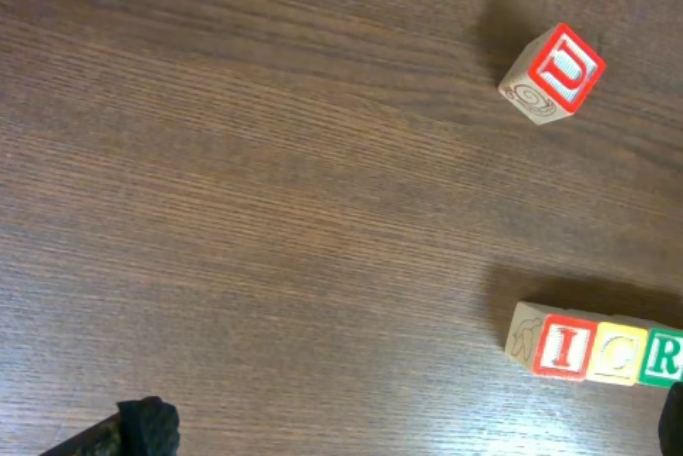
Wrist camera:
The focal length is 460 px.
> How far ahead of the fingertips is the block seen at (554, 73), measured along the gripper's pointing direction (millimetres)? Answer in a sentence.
Moving straight along its axis, the tool tip reaches the level of the block seen at (554, 73) after 152 mm.
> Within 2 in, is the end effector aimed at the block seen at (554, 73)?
nope
